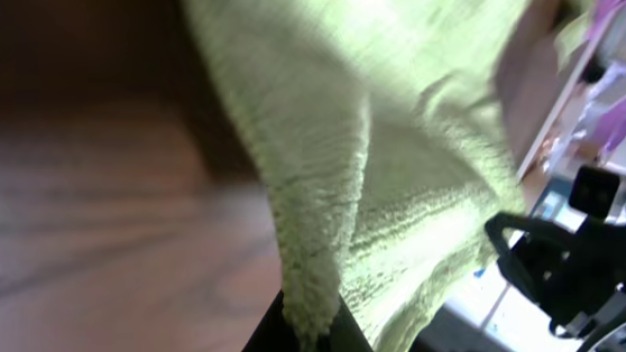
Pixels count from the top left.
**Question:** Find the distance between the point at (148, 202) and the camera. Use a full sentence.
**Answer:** The distance between the lens and the point at (148, 202) is 0.113 m.

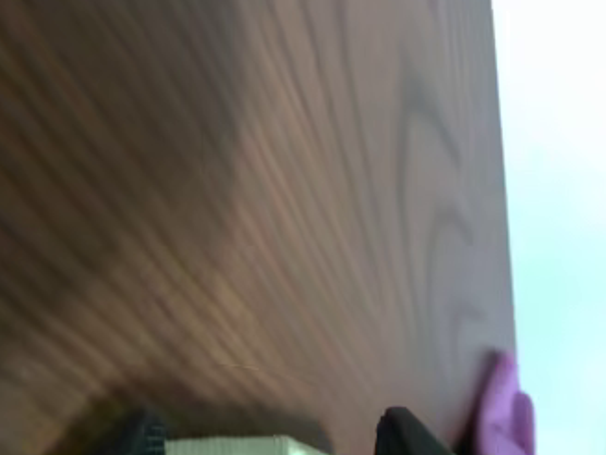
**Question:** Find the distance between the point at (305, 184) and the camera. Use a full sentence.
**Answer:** The distance between the lens and the point at (305, 184) is 0.188 m.

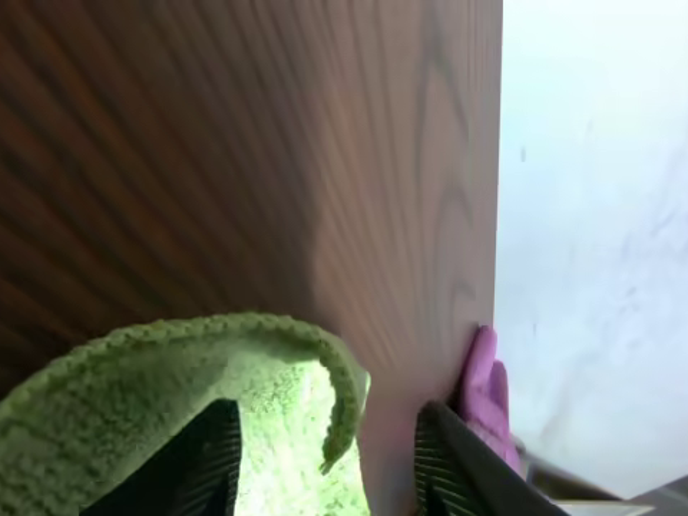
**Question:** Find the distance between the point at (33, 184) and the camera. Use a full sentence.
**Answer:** The distance between the lens and the point at (33, 184) is 0.063 m.

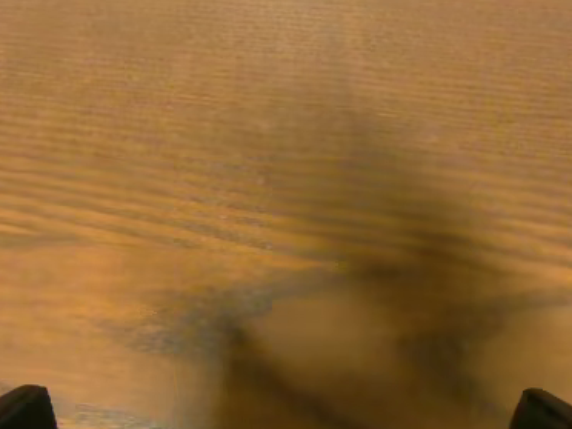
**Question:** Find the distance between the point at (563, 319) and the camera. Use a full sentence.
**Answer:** The distance between the lens and the point at (563, 319) is 0.196 m.

